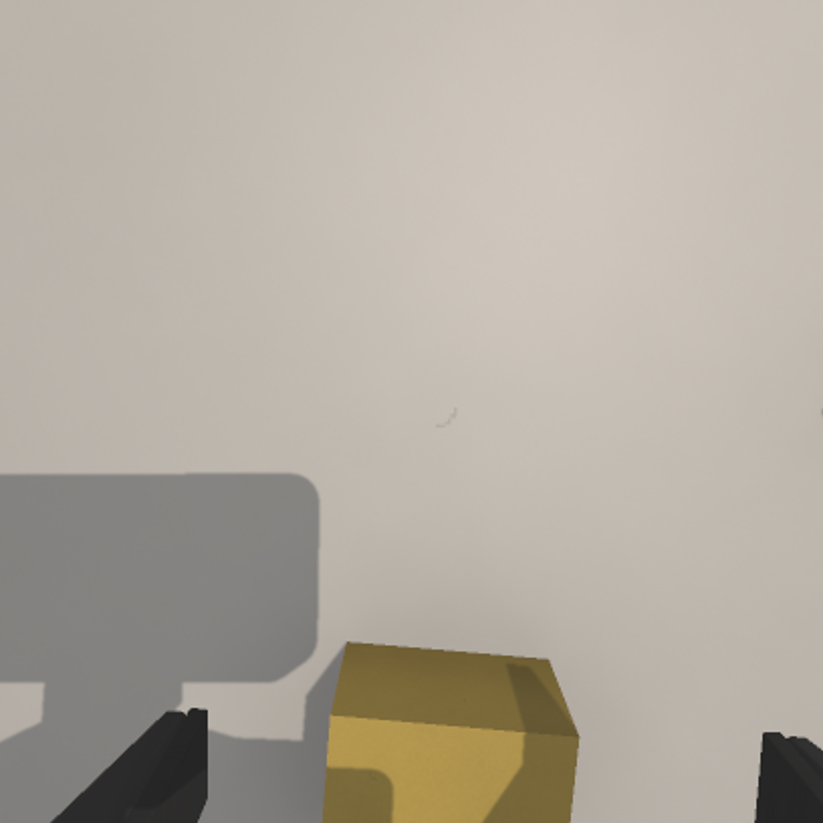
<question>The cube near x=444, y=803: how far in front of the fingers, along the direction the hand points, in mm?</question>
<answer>90</answer>
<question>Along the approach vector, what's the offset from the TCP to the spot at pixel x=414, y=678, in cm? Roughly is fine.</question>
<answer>12</answer>
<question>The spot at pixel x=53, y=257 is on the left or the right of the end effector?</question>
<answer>left</answer>
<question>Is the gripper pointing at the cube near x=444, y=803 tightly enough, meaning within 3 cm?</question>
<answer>No</answer>
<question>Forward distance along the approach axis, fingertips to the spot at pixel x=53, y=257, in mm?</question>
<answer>144</answer>
